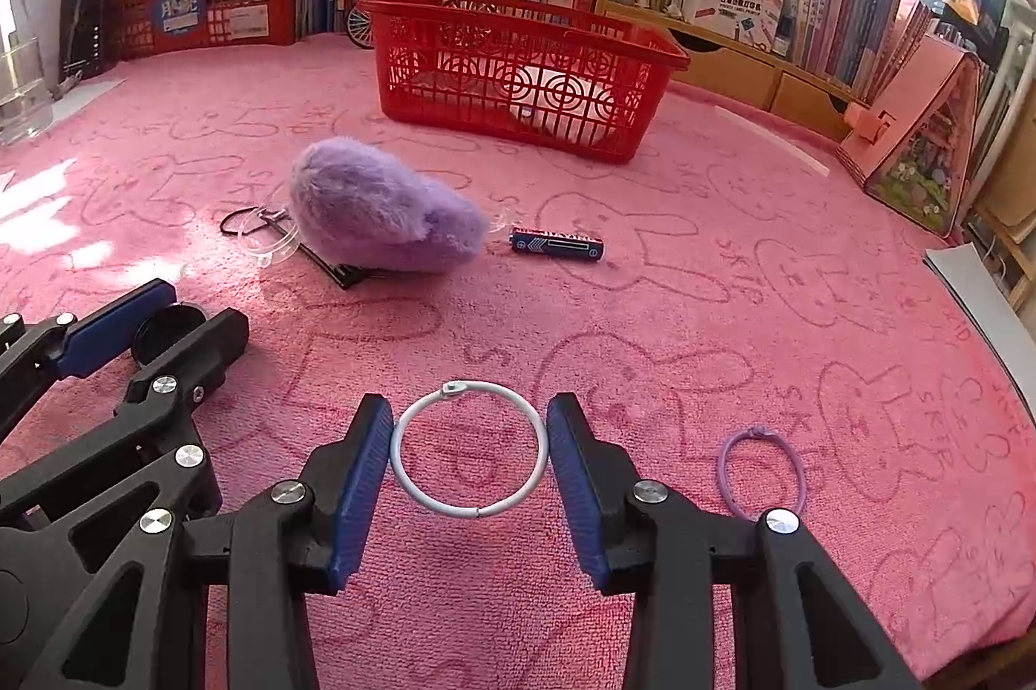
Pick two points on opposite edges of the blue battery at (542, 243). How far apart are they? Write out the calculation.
True size: about 4.4 cm
Opposite edges: (508, 238), (603, 252)
Size in pixels = sqrt((603 - 508)^2 + (252 - 238)^2) = 96 px
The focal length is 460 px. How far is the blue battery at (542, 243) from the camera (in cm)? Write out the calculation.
Distance = focal length * true size / size in pixels = 460 * 4.4 / 96 = 21.1 cm
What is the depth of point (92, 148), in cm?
25.7
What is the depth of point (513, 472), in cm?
12.8
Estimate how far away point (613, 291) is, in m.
0.19
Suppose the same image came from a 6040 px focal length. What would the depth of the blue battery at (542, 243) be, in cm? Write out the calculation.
Distance = focal length * true size / size in pixels = 6040 * 4.4 / 96 = 276.8 cm
